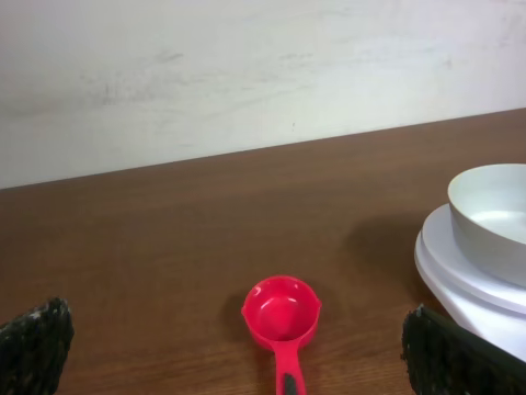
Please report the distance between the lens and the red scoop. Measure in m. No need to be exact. 0.30 m
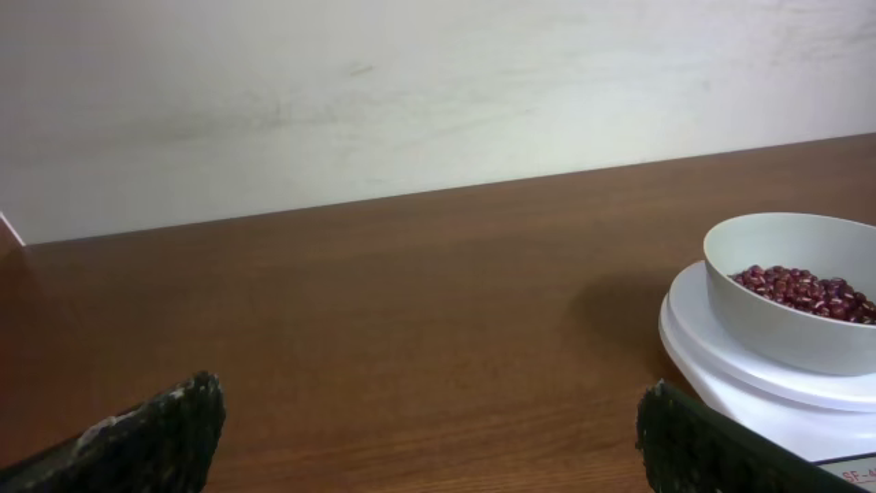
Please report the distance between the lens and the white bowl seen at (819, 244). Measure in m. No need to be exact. 0.30 m
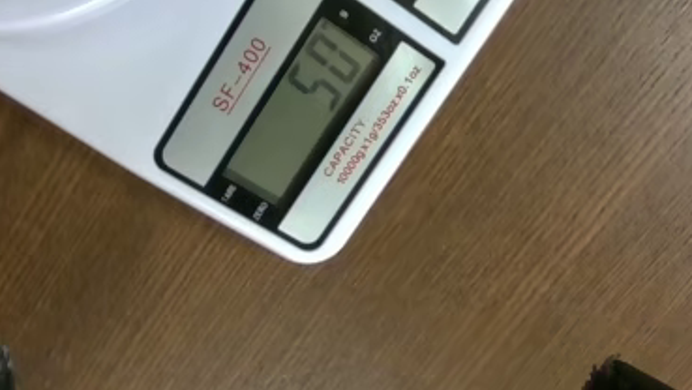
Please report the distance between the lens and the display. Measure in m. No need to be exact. 0.17 m
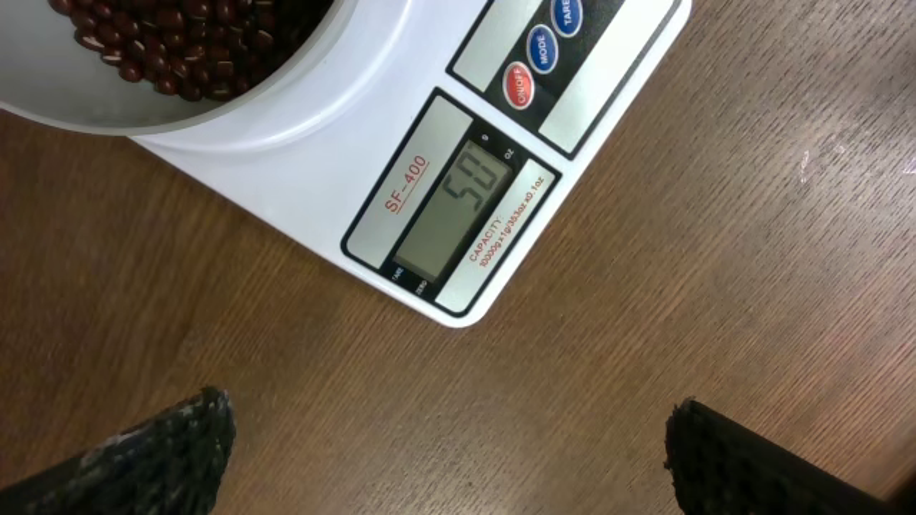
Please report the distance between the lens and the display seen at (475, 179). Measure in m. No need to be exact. 0.17 m
